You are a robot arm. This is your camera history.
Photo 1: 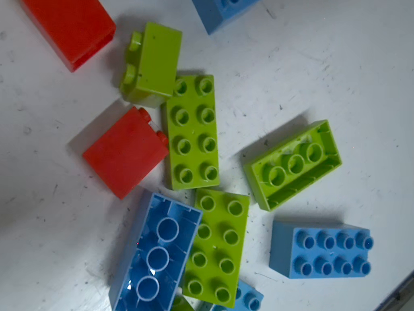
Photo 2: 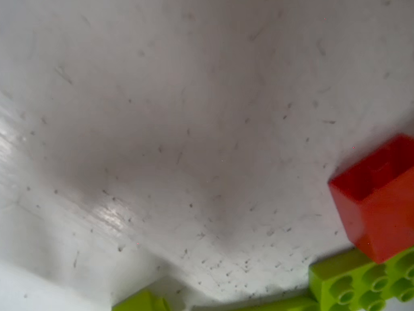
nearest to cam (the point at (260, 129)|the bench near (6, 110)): bench near (6, 110)
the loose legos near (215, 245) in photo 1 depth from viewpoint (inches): 6.6
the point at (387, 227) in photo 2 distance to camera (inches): 4.8
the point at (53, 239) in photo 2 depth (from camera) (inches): 3.5
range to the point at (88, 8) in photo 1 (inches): 5.4
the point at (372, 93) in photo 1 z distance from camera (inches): 9.7
